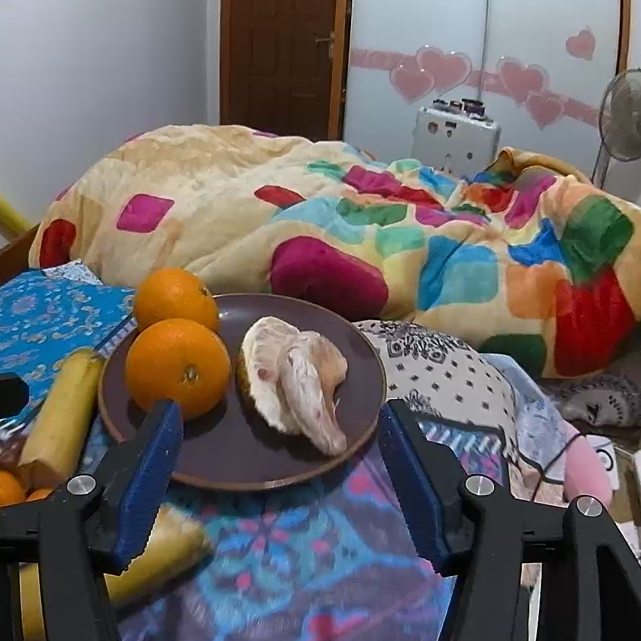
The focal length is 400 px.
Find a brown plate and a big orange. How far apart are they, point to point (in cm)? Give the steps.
Brown plate: at (230, 448), depth ≈ 22.7 cm
Big orange: at (176, 359), depth ≈ 21.8 cm
Offset across the image ≈ 6.2 cm
Depth offset = 22.7 − 21.8 = 0.9 cm
Straight-line distance = √(offset across the image² + depth offset²) = √(6.2² + 0.9²) = 6.3 cm
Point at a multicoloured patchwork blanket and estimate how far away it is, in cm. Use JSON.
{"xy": [529, 264], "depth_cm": 52.3}
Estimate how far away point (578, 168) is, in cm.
152.9
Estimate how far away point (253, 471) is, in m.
0.207
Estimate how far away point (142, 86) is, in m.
1.827
